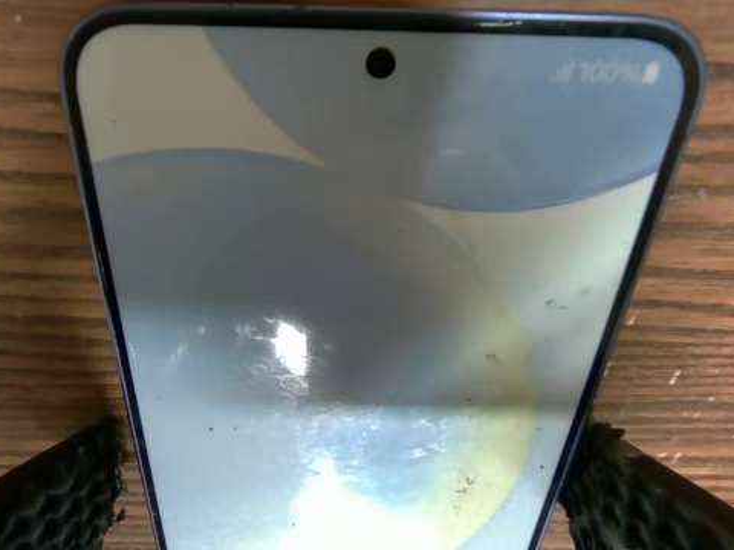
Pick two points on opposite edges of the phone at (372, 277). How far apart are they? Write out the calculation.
Actual size ≈ 8.0 cm
Edges: (100, 277), (635, 277)
Size in pixels = 635 - 100 = 535 px
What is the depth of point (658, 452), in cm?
9.6
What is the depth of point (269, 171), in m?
0.065
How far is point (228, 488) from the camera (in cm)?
9.2
